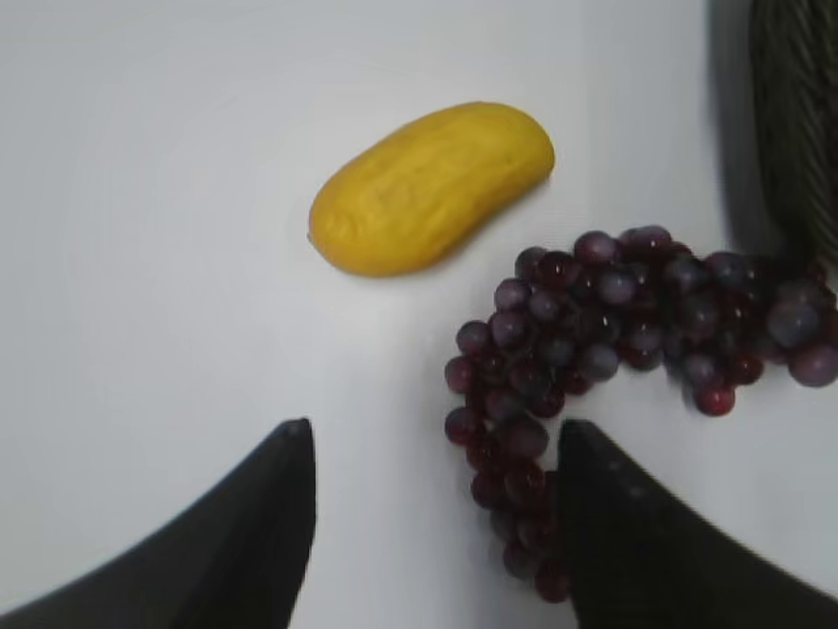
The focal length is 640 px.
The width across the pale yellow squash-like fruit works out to 6.1 centimetres.
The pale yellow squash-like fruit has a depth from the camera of 28.8 centimetres.
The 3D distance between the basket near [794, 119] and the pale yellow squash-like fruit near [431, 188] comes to 15.2 centimetres.
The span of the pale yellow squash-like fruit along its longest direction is 11.5 centimetres.
